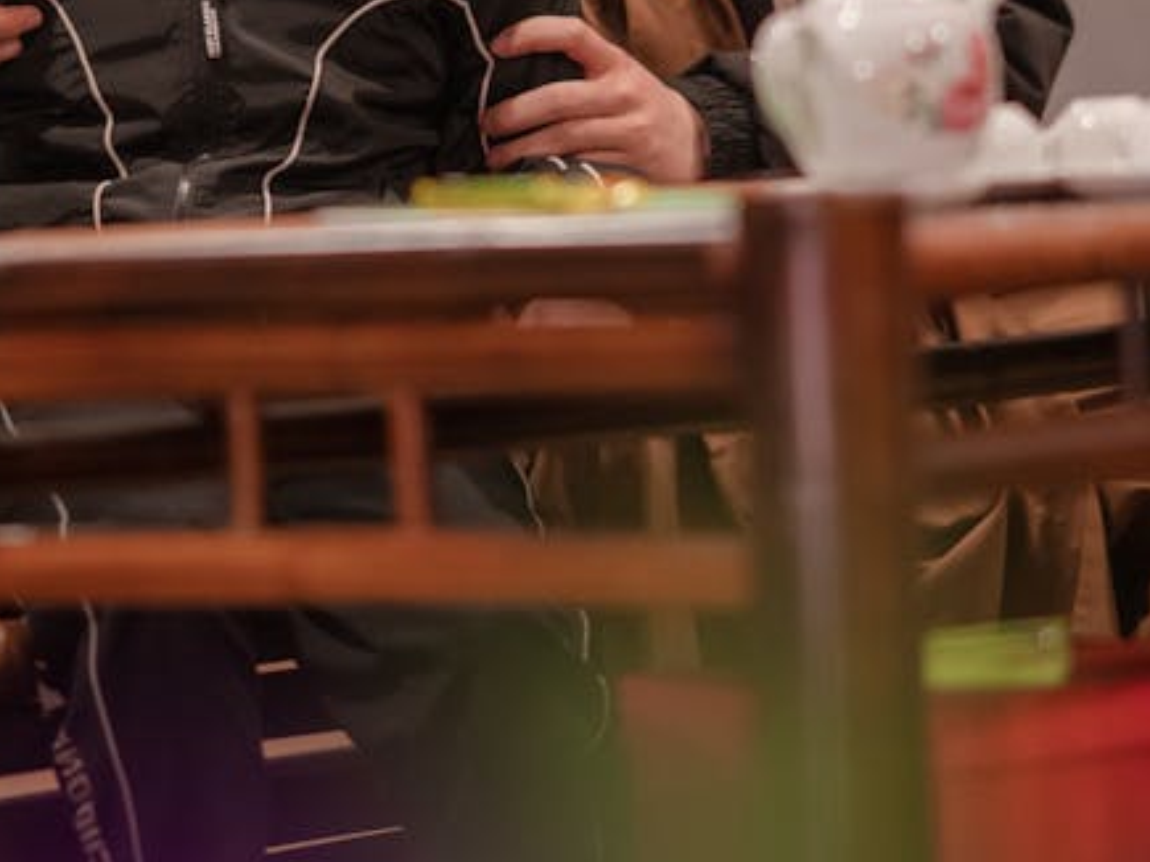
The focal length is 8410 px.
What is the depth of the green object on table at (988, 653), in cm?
338.2
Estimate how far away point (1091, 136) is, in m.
3.508
